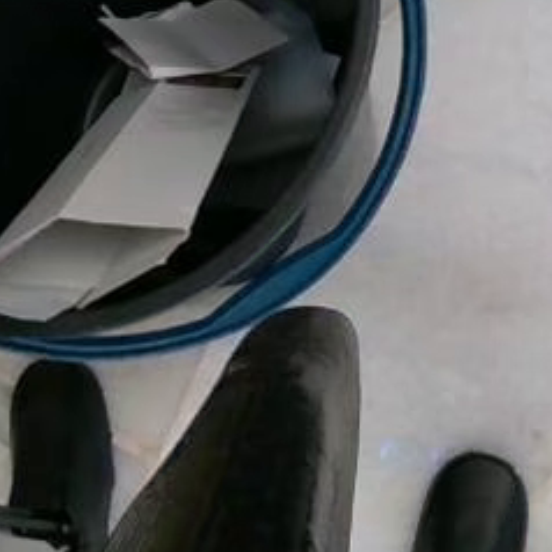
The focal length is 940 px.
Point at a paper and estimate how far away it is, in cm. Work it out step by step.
Pixel: (223, 35)
Edge pixels: (117, 46), (279, 30)
Size in pixels = √((279 − 117)² + (46 − 30)²) = 163 px
Physical size ≈ 10.6 cm
Distance = focal length × physical size / size in pixels = 940 × 10.6 / 163 = 61.1 cm
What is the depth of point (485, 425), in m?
0.62
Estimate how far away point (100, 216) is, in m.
0.40
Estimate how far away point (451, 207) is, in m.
0.62
